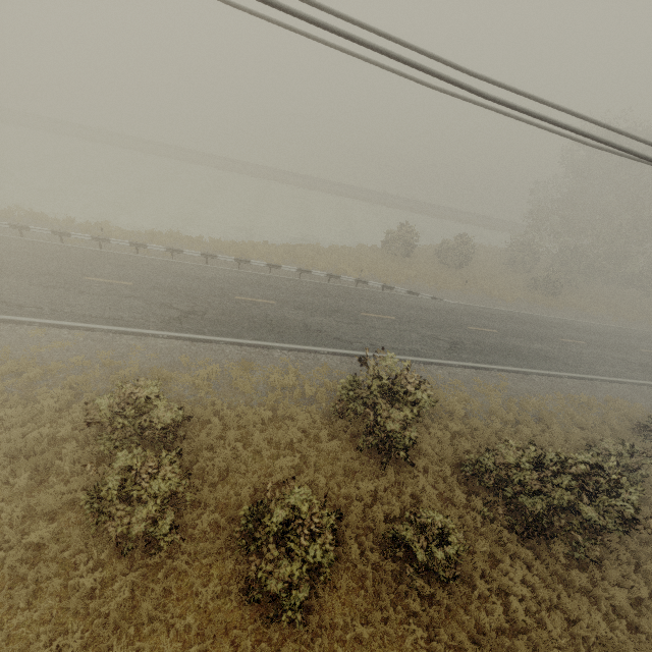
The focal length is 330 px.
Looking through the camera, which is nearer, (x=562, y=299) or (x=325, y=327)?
(x=325, y=327)

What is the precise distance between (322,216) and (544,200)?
2529cm

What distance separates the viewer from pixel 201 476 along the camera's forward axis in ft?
33.6

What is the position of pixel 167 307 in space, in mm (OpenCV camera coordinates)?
(-7828, -931, 16109)

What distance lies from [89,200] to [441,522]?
108ft

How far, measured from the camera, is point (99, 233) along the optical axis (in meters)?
21.0

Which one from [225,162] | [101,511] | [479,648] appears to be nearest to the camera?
[101,511]

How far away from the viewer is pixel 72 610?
715 cm

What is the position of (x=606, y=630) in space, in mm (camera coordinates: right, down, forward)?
(7641, 8279, 8875)

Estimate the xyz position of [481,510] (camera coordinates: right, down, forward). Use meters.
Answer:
(5.23, 6.23, 10.98)

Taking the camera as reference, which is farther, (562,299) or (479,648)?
(562,299)

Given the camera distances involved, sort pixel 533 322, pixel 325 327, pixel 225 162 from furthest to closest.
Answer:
pixel 225 162, pixel 533 322, pixel 325 327

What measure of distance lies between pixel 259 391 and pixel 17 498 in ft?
24.4

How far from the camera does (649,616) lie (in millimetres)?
9617

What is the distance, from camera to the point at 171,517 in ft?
25.9

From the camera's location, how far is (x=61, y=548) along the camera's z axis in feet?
26.3

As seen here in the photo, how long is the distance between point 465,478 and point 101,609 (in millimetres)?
11204

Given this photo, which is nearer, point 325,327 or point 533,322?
point 325,327

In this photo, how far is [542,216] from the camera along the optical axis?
110 ft
